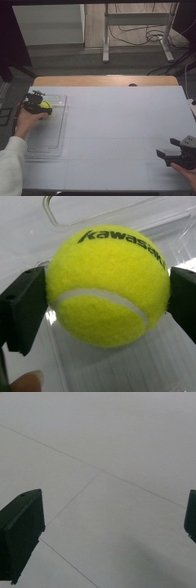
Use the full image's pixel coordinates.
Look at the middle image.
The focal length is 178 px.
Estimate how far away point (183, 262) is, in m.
0.137
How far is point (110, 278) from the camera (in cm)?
8.1
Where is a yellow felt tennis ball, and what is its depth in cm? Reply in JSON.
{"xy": [108, 285], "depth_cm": 8.1}
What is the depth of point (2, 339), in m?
0.074
